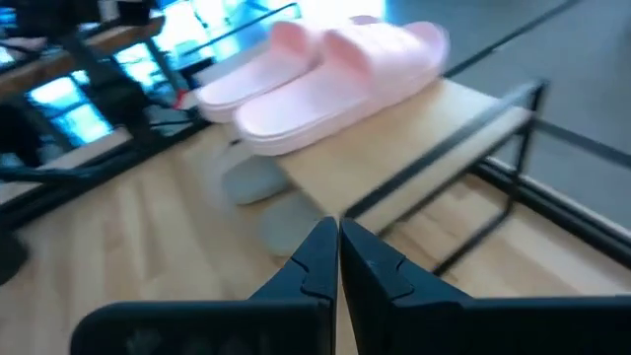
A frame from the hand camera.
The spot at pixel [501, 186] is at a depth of 15.6 inches.
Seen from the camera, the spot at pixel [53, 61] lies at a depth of 51.3 inches.
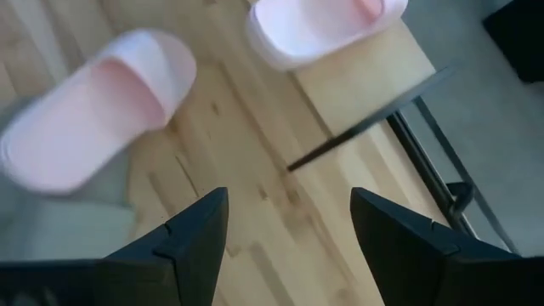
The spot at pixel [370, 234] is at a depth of 3.6 inches.
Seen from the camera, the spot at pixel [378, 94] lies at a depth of 12.8 inches.
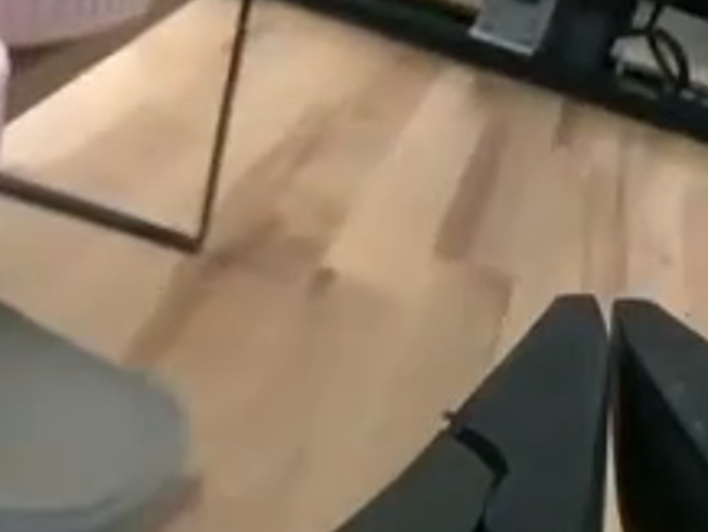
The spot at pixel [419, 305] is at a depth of 18.8 inches.
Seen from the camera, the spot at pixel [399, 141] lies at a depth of 23.7 inches.
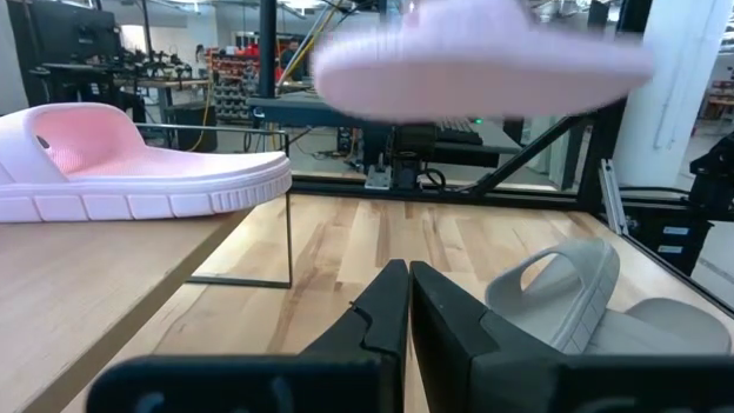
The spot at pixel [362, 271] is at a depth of 18.8 inches.
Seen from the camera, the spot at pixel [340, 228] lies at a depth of 23.3 inches.
